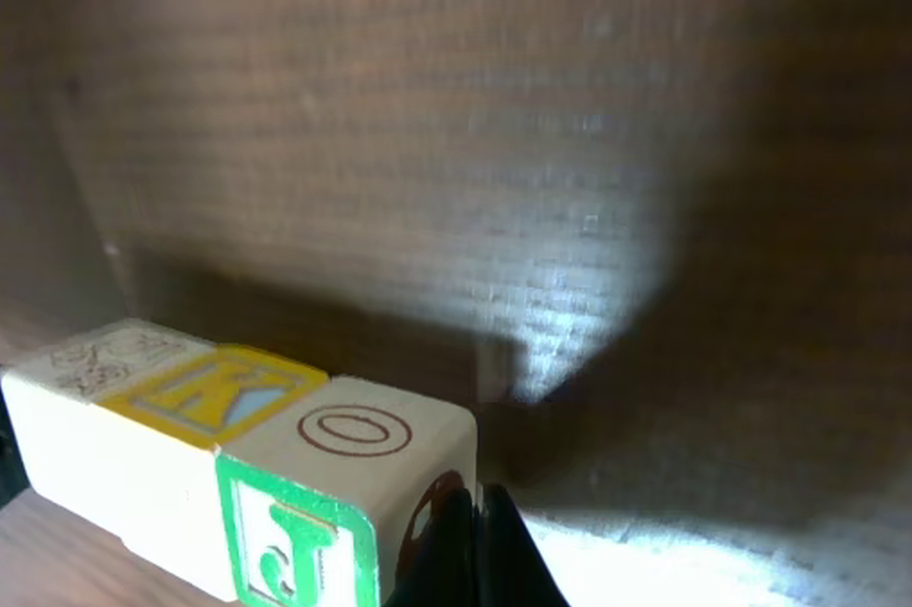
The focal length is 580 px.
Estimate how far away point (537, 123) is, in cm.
7.7
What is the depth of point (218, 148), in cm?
10.6
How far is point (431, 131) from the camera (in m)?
0.085
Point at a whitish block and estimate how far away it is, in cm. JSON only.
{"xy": [338, 478], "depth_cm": 8.0}
